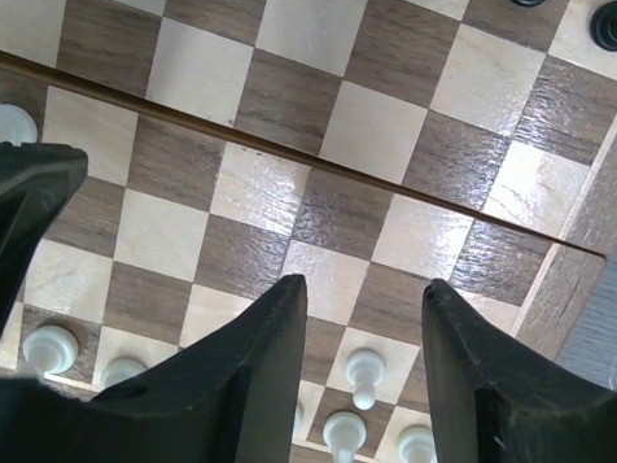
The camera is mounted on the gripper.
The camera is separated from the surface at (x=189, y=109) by 19 centimeters.
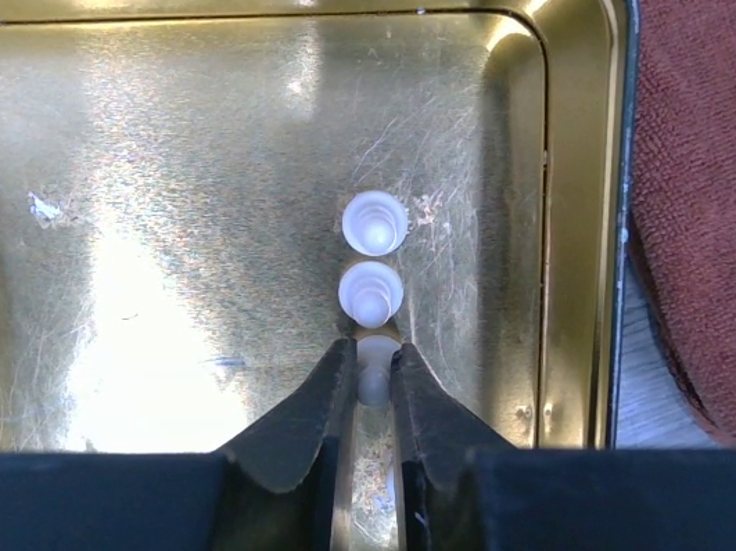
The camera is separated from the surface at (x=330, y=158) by 15 centimeters.
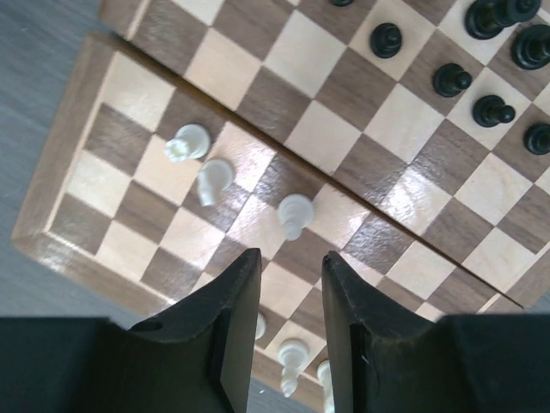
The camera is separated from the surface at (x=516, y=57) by 17 centimeters.
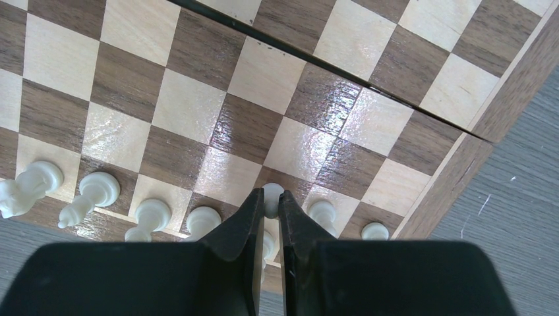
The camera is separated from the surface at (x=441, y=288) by 3 centimeters.
